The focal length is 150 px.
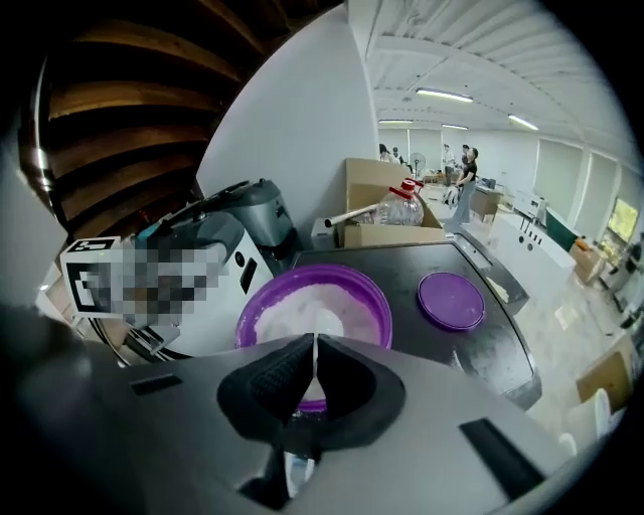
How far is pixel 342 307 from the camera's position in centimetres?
19.3

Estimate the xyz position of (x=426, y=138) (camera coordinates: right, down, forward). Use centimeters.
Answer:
(373.3, -422.9, 371.7)

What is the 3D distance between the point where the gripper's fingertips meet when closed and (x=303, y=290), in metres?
0.11

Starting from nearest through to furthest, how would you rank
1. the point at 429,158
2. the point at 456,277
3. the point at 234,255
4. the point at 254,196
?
the point at 456,277 < the point at 234,255 < the point at 254,196 < the point at 429,158

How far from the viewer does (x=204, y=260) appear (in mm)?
154

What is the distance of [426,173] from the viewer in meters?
4.45

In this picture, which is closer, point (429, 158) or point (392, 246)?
point (392, 246)

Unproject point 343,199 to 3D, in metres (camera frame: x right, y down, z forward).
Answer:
(0.228, -0.545, 1.293)

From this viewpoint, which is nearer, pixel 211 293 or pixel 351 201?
pixel 211 293

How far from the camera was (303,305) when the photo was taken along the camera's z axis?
0.20 metres

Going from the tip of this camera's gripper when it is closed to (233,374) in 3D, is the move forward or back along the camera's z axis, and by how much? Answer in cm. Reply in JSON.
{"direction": "back", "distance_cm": 5.5}

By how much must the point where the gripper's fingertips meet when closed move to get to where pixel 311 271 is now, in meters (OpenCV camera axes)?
(-0.003, -0.038, 0.107)

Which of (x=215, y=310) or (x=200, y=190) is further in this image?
(x=200, y=190)

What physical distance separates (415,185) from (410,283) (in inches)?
20.71

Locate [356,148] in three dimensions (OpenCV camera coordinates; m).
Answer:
(0.308, -0.898, 1.031)

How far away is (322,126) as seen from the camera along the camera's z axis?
0.93 m

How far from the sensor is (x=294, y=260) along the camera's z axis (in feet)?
1.72

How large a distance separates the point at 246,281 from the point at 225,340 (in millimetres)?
195

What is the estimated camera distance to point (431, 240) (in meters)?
0.61

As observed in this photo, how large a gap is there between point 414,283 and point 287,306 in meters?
0.32

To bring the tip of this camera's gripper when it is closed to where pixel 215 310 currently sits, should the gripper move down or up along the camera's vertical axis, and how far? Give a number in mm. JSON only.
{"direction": "down", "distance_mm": 75}

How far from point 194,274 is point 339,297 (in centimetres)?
18.3

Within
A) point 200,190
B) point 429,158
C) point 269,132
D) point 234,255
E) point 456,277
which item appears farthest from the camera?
point 429,158

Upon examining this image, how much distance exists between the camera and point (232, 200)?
788 millimetres

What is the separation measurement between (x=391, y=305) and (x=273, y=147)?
135.7 centimetres

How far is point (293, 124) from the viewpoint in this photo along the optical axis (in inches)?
36.33

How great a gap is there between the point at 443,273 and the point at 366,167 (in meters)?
1.05
